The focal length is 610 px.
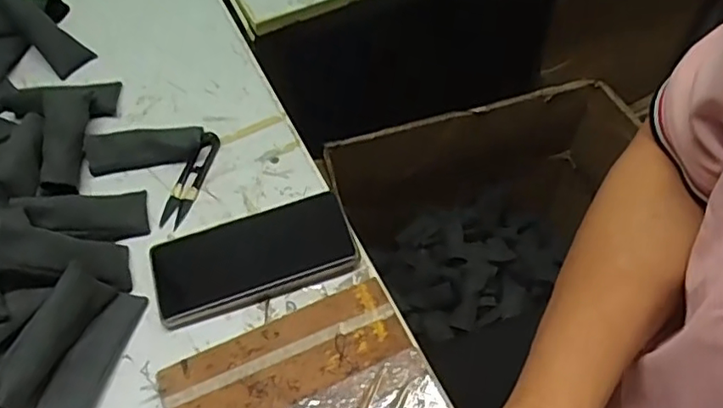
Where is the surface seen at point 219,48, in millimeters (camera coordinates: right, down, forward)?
(-148, -162, 633)

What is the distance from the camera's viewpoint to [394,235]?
107.5 centimetres

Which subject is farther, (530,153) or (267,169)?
(530,153)

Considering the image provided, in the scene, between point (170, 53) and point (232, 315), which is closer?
point (232, 315)

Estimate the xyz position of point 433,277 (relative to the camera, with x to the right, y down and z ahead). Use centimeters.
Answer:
(11.5, 11.8, 97.6)

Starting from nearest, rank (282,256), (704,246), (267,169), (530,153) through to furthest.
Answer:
(704,246) < (282,256) < (267,169) < (530,153)

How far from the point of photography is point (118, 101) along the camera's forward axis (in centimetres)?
59.9

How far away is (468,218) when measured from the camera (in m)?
1.039

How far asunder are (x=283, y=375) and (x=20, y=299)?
197 millimetres

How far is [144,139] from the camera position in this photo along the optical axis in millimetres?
548

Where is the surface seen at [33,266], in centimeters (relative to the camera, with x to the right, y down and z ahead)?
(-23.2, 4.4, 43.1)

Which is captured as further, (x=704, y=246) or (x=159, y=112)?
(x=159, y=112)

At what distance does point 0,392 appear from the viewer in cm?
40.7

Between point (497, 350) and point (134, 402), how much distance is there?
327 millimetres

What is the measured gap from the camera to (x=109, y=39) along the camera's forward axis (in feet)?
2.121

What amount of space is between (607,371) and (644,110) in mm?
1100

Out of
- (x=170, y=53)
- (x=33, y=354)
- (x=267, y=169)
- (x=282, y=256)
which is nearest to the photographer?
(x=33, y=354)

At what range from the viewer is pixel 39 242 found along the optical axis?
0.433 meters

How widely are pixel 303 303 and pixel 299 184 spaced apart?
0.109 m

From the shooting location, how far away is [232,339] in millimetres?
452

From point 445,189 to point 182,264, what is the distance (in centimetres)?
70.6

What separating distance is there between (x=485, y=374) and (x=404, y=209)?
1.958ft

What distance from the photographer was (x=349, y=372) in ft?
1.409
